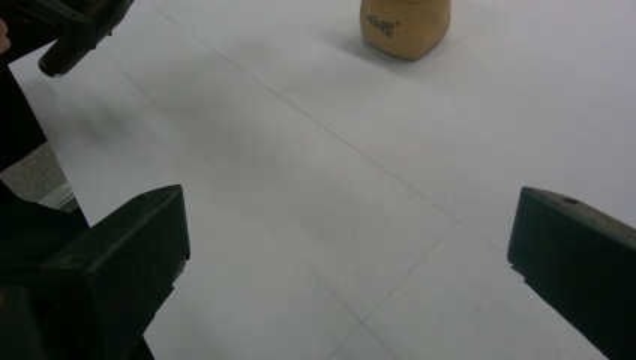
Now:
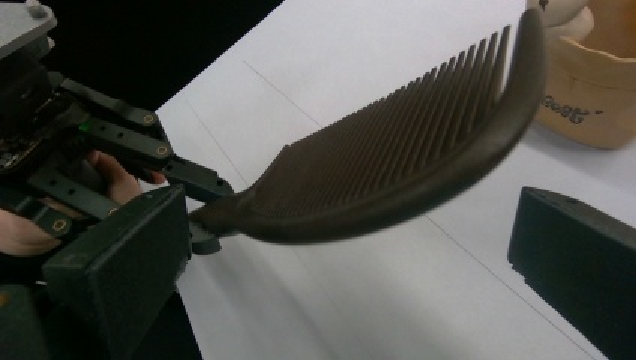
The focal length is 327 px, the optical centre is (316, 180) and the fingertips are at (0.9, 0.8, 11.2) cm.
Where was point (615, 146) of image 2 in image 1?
[416, 57]
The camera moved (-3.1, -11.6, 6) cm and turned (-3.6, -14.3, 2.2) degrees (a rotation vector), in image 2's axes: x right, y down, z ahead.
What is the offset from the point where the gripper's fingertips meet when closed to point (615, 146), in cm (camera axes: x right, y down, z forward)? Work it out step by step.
Same point in image 1: (416, 57)
Lens distortion: small
Without the rotation = (416, 57) rotated by (3.6, 14.3, -2.2) degrees = (513, 10)
Parallax in y = 10 - 146 = -136 px
Pixels from centre = 10 - 180 = -170 px
Depth = (focal length × move down - pixels from centre × move ahead) / parallax = (327 × (-11.6) - (-170) × 6) / (-136) = (-3793.2 - (-1020)) / (-136) = -2773.2 / (-136) = 20.4 cm
Right of the camera ≈ 18.9 cm
Down from the camera ≈ -2.2 cm
From the fingertips = (right, down, depth) - fingertips = (18.9, -2.2, 20.4) - (0.9, 0.8, 11.2) = (18.0, -3.0, 9.2) cm
Between the fingers? no
